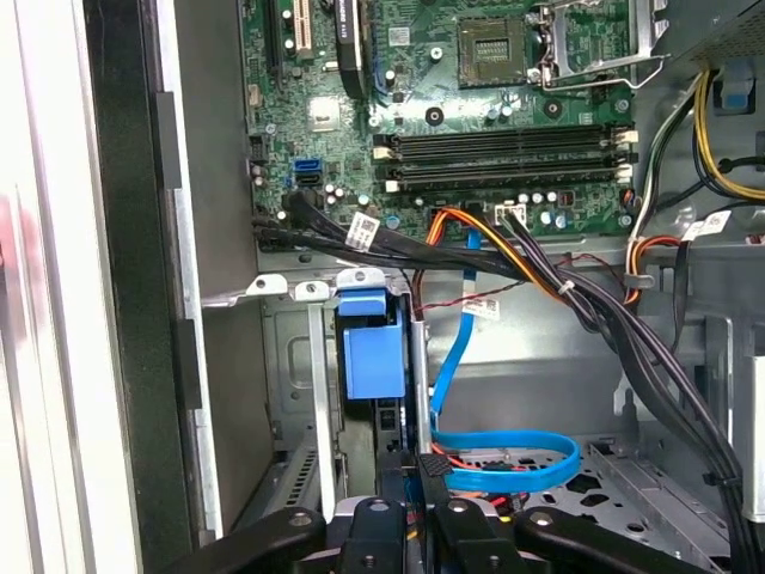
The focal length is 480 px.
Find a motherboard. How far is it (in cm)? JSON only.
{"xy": [395, 110], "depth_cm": 30.3}
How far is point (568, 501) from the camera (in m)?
0.27
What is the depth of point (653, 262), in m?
0.28
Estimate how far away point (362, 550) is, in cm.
9.2
